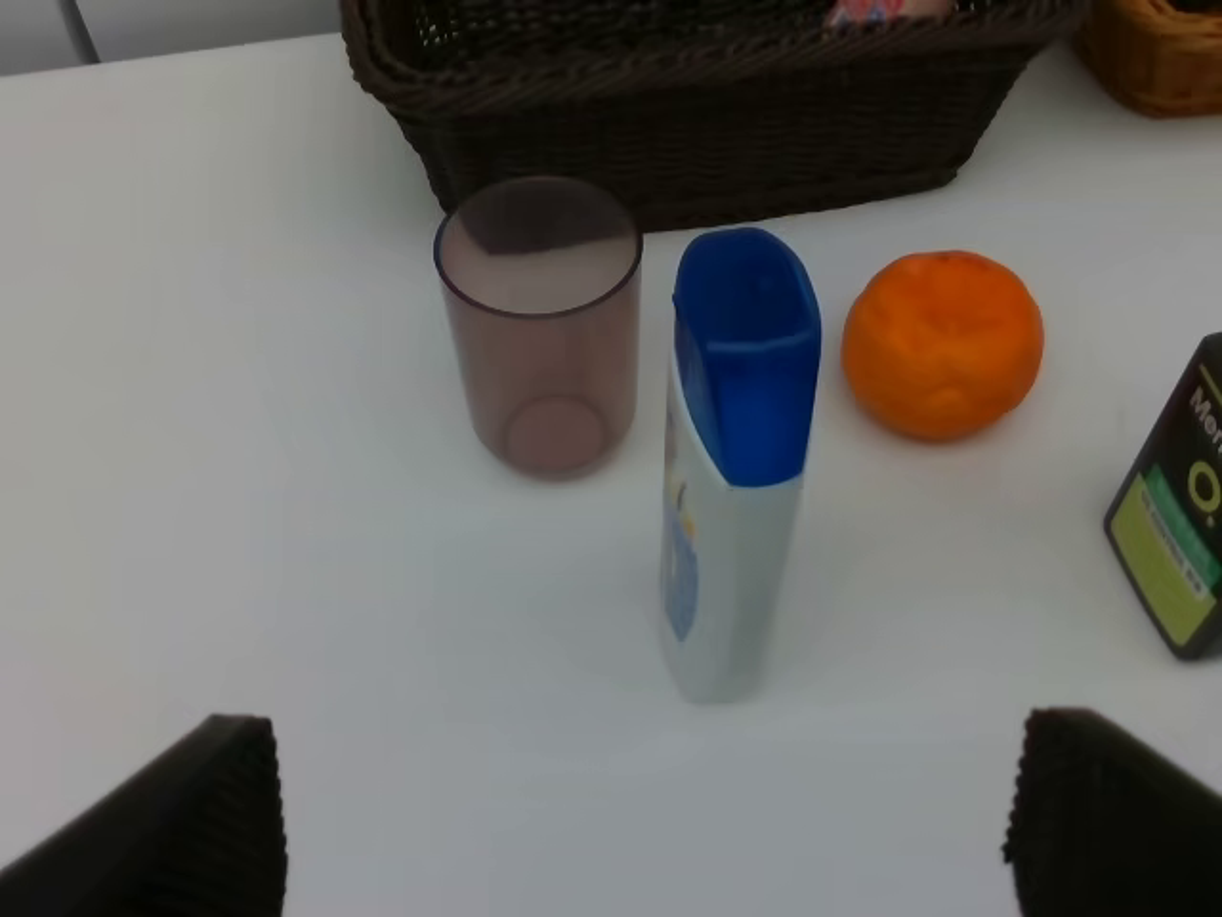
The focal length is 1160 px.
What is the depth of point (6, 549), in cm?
42.9
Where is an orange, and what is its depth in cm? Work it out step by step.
Location: (944, 333)
Endpoints: (842, 346), (1041, 346)
Size in pixels = 1041 - 842 = 199 px
Actual size ~ 7.2 cm
Distance from the camera = focal length * actual size / size in pixels = 1160 * 7.2 / 199 = 42.0 cm
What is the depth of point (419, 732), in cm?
38.8
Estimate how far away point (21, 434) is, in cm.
46.0
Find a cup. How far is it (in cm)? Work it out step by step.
Location: (537, 256)
Endpoints: (523, 179), (588, 468)
Size in pixels = sqrt((588 - 523)**2 + (468 - 179)**2) = 296 px
Actual size ~ 10.9 cm
Distance from the camera = focal length * actual size / size in pixels = 1160 * 10.9 / 296 = 42.7 cm
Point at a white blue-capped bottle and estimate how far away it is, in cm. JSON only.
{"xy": [749, 335], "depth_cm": 26.7}
